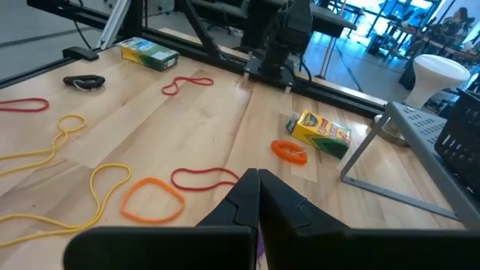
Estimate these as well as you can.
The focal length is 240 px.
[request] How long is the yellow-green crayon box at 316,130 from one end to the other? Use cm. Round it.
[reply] 11 cm
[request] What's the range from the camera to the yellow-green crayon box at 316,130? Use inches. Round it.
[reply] 17 in
